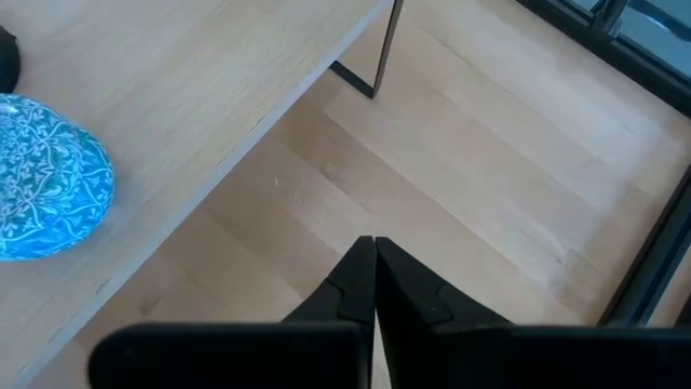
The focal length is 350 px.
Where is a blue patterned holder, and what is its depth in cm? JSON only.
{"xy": [56, 168], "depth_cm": 12.6}
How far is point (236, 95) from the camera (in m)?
0.18
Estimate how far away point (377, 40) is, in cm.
35.9
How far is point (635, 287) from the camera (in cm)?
30.4
